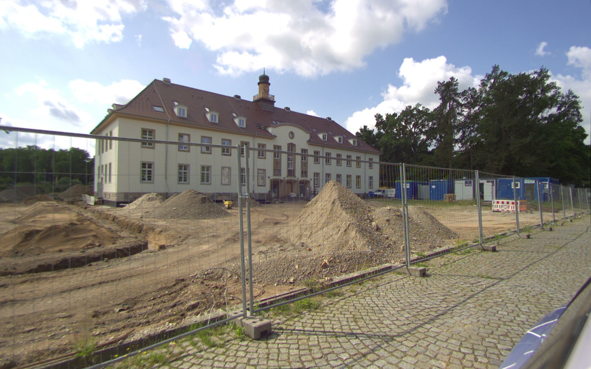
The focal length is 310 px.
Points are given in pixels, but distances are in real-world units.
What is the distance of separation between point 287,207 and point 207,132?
15.1 metres

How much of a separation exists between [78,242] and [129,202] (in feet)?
86.8

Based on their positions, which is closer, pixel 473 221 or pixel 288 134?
pixel 473 221

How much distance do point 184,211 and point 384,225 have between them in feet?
51.1

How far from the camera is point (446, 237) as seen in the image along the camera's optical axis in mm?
11824

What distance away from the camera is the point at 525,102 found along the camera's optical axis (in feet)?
160

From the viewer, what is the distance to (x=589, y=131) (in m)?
66.9

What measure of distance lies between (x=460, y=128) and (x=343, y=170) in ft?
77.8

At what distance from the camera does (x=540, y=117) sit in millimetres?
55082

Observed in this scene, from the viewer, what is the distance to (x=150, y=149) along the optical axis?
117ft

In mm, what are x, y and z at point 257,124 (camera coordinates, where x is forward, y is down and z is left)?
(48087, -8557, 5429)

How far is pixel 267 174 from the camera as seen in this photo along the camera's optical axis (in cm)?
4652

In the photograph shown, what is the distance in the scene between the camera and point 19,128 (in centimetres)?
223

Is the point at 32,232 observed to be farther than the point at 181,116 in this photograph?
No

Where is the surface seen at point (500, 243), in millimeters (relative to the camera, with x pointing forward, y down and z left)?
(8643, 1695, -5923)

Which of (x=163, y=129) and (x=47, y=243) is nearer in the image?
(x=47, y=243)

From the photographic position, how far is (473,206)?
107ft

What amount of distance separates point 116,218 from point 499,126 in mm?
57688

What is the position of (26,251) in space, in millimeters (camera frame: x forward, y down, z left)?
(8912, 1992, 7743)

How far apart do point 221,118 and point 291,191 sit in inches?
626

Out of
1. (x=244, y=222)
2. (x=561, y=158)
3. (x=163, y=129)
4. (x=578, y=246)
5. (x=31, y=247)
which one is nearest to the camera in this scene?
(x=578, y=246)

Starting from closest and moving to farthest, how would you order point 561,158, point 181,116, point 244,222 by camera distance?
point 244,222
point 181,116
point 561,158

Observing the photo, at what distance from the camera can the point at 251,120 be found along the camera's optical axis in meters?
48.0
